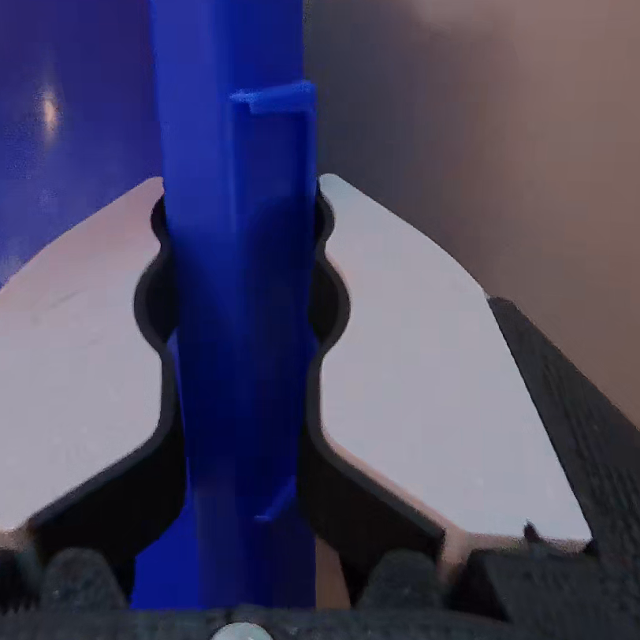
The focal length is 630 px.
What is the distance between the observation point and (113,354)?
0.271 ft

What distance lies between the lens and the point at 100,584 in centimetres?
6.0

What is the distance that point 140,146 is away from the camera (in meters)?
0.158

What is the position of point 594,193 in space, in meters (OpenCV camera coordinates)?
(0.059, -0.030, 0.148)

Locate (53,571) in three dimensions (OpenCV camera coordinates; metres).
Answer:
(-0.026, 0.023, 0.060)

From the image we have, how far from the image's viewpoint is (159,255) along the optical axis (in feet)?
0.328

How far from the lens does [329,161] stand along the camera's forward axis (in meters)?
0.172

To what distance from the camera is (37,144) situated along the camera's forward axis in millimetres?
173

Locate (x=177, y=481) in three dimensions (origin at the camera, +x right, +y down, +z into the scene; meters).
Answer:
(-0.019, 0.019, 0.081)

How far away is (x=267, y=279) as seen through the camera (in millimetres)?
111

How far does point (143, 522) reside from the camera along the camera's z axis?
0.248 ft

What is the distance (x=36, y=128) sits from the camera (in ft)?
0.560
